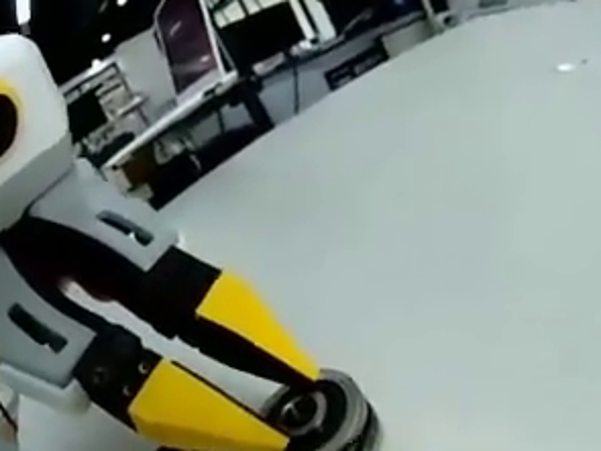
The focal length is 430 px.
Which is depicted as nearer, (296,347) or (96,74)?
(296,347)

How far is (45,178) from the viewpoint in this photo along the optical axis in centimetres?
14.7

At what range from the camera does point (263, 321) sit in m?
0.145

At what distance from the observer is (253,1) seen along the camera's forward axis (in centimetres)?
389.6

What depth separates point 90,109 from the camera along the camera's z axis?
307.2 centimetres

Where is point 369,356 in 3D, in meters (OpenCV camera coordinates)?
(0.028, 0.054, 0.171)

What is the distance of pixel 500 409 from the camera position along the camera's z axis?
119 mm

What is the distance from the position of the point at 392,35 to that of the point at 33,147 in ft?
7.261

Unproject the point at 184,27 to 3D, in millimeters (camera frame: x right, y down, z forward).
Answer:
(-230, -376, 744)

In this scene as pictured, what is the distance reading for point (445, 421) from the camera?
126 mm

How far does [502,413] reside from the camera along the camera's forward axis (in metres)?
0.117

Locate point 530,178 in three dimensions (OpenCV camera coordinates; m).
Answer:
(0.133, -0.029, 0.225)

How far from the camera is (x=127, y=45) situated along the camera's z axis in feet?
14.262

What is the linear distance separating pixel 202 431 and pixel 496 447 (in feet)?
0.289

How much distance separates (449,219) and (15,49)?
0.221m

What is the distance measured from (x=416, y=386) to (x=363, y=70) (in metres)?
2.092

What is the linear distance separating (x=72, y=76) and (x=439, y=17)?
4005 millimetres

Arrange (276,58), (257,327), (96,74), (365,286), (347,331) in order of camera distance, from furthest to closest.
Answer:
(96,74), (276,58), (365,286), (347,331), (257,327)

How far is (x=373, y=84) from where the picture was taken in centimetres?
68.3

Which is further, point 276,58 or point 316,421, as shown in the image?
point 276,58

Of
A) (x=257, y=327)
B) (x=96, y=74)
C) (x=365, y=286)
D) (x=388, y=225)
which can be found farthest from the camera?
(x=96, y=74)

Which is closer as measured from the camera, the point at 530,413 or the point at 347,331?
the point at 530,413

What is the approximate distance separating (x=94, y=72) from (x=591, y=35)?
492.4 cm
